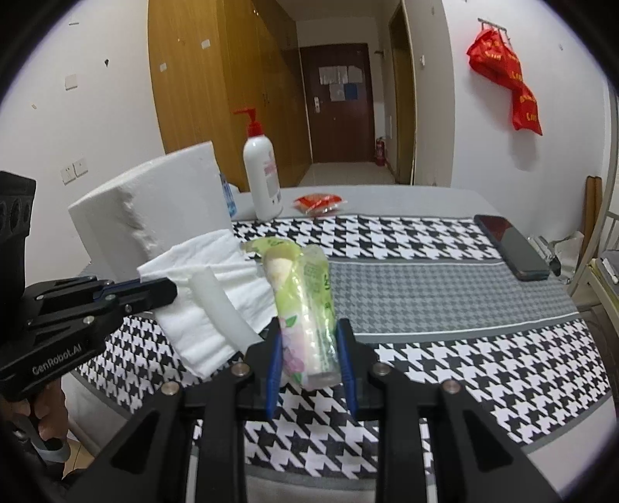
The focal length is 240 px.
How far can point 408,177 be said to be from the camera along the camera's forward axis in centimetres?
251.4

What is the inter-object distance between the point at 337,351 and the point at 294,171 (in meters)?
2.797

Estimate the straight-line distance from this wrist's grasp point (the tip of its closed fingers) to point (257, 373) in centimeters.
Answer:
5.5

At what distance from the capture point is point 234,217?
0.438m

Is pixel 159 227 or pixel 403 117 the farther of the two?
pixel 403 117

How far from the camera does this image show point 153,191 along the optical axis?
0.196 meters

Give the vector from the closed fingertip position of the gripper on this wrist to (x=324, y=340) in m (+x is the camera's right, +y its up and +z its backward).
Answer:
(0.006, 0.002, 0.025)

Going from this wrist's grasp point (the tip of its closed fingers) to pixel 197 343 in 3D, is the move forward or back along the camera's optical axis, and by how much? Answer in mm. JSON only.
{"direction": "forward", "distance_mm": 19}

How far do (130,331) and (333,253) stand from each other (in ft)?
0.928

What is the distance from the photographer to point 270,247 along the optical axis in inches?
5.17

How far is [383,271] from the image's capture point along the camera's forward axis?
0.876ft

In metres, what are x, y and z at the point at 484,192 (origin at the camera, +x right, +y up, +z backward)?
(1.025, 0.414, -1.064)

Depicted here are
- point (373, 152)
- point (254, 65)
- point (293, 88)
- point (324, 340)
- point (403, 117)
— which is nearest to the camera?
point (324, 340)

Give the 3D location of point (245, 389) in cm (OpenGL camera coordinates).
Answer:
(-2.2, -4.3, -7.1)

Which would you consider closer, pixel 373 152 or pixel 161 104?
pixel 161 104

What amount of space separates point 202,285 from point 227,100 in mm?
1419

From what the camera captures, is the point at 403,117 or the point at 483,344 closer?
the point at 483,344

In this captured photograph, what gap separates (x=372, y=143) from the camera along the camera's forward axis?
3.308 m

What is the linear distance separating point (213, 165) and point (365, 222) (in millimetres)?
243

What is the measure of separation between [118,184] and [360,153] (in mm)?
3826

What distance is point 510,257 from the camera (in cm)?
23.7

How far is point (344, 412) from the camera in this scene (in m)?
0.146

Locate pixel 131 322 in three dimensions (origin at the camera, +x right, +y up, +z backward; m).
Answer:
(-0.232, -0.076, -0.237)

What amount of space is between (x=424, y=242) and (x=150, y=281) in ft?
1.044

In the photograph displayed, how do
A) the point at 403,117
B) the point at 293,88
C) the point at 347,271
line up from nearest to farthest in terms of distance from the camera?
1. the point at 347,271
2. the point at 403,117
3. the point at 293,88

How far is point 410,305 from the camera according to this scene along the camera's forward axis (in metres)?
0.220

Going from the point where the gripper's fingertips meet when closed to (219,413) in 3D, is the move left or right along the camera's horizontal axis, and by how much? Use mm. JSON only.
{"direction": "left", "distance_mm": 28}
